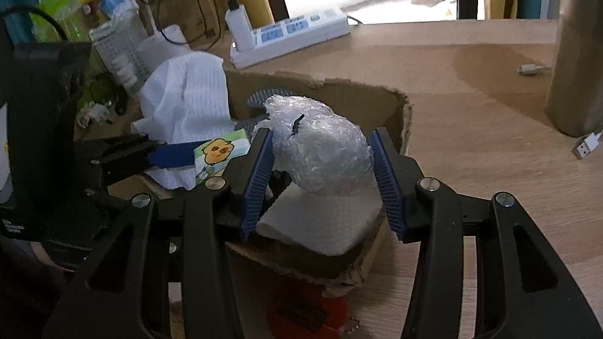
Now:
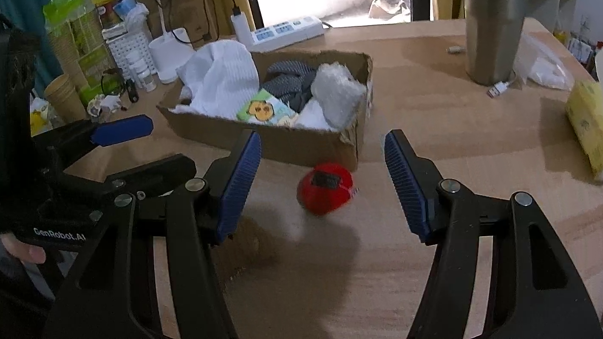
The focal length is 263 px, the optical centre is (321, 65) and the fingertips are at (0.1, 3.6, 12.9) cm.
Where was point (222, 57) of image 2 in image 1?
[182, 84]
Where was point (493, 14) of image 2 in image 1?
[602, 29]
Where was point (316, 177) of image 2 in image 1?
[289, 305]
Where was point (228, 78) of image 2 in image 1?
[189, 115]
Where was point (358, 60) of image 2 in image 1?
[389, 101]
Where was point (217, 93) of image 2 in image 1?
[176, 132]
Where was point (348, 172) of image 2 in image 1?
[343, 302]
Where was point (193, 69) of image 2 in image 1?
[150, 97]
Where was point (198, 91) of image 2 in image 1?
[150, 129]
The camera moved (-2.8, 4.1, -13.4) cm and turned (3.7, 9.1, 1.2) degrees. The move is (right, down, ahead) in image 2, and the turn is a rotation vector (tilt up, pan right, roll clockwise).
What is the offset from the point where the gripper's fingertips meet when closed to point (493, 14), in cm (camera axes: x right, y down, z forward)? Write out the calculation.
Same point in image 1: (602, 29)
Lens distortion: large, but it mostly cancels out here
Without the rotation = (602, 29) rotated by (-3.7, -9.1, -1.2) degrees = (523, 45)
Parallax in y = 45 − 14 = 31 px
Pixels from centre = 45 − 65 = -20 px
Depth = (focal length × move down − pixels from centre × move ahead) / parallax = (263 × 4.1 − (-20) × (-13.4)) / 31 = (1078.3 − 268) / 31 = 810.3 / 31 = 26.1 cm
Right of the camera ≈ 20.5 cm
Down from the camera ≈ -6.1 cm
From the fingertips = (right, down, depth) − fingertips = (20.5, -6.1, 26.1) − (0.1, 3.6, 12.9) = (20.4, -9.7, 13.2) cm
If I closed now, would that point be between the fingertips? no
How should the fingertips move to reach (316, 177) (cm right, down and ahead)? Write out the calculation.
Same point in image 1: (289, 305)
Lens distortion: too large to triangulate
Depth ≈ 22.0 cm
Right of the camera ≈ -0.5 cm
Down from the camera ≈ 10.1 cm
From the fingertips = (right, down, depth) − fingertips = (-0.5, 10.1, 22.0) − (0.1, 3.6, 12.9) = (-0.6, 6.5, 9.1) cm
If I closed now, would that point be between the fingertips? no
